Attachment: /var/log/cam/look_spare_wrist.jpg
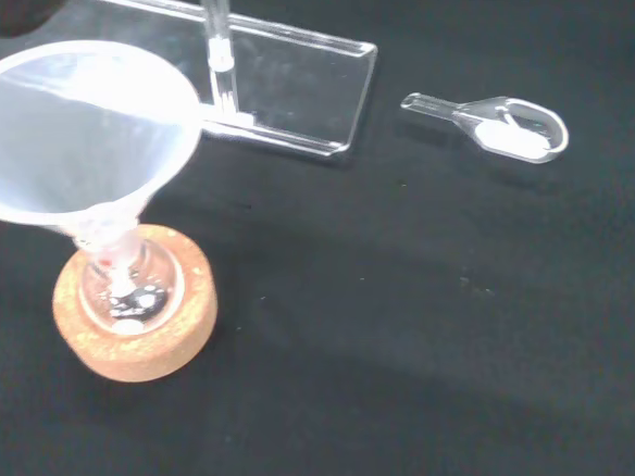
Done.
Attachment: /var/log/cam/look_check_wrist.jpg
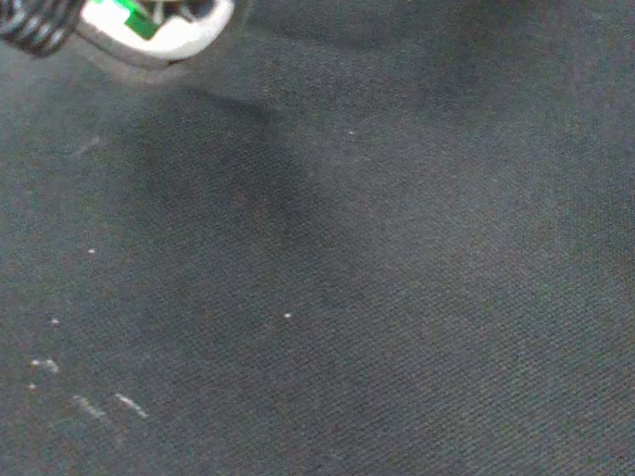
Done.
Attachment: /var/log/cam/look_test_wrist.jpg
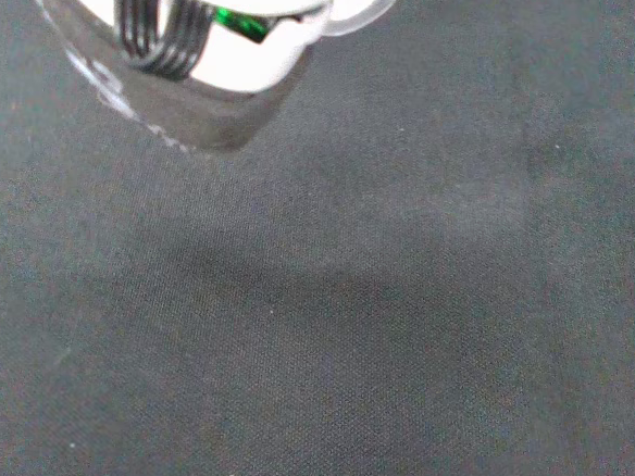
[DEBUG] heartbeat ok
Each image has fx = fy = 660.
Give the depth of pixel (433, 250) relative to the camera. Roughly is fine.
18 cm
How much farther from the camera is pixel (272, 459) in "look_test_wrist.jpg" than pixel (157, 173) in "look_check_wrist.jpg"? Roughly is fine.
2 cm
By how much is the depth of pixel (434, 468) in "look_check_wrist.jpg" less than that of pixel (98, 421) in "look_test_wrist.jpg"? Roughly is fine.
5 cm
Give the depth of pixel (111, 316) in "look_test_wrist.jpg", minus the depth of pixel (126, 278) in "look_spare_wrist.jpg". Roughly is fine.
-15 cm
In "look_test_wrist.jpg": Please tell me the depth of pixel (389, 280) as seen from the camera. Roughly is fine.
17 cm
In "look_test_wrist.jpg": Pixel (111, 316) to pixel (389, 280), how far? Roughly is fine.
7 cm
